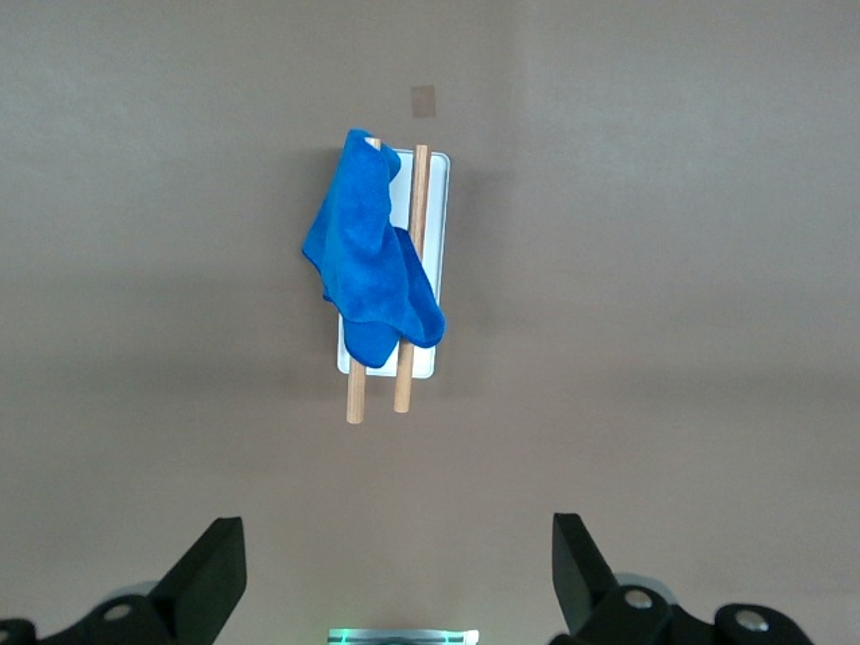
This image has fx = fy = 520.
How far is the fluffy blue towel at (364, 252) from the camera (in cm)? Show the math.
Actual size ≈ 16.1 cm
Endpoints: (339, 163), (392, 352)
Size in pixels = √((392 − 339)² + (352 − 163)²) = 196 px
Depth = focal length × actual size / size in pixels = 520 × 16.1 / 196 = 42.7 cm
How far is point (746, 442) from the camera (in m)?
0.63
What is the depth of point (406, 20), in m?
0.50
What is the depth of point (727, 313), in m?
0.59
